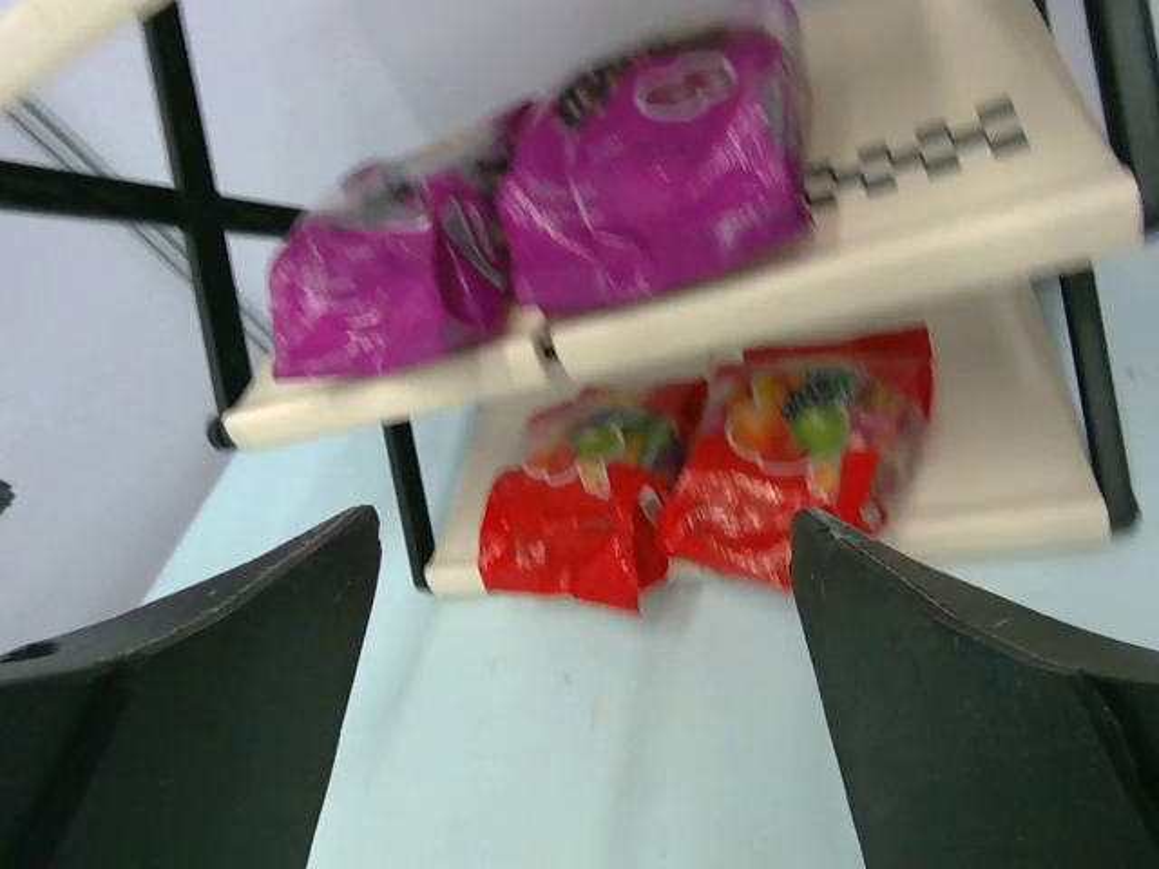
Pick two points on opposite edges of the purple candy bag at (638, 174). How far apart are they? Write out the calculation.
Physical size ≈ 12.8 cm
Endpoints: (504, 222), (804, 115)
Apparent size = √((804 - 504)² + (222 - 115)²) = 319 px
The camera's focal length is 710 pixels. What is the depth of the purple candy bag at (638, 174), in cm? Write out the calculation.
Distance from the camera = focal length · physical size / apparent size = 710 · 12.8 / 319 = 28.5 cm
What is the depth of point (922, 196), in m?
0.280
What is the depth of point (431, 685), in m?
0.533
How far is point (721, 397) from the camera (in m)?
0.454
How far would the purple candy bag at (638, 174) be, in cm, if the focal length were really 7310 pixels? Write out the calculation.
Distance from the camera = focal length · physical size / apparent size = 7310 · 12.8 / 319 = 293.3 cm
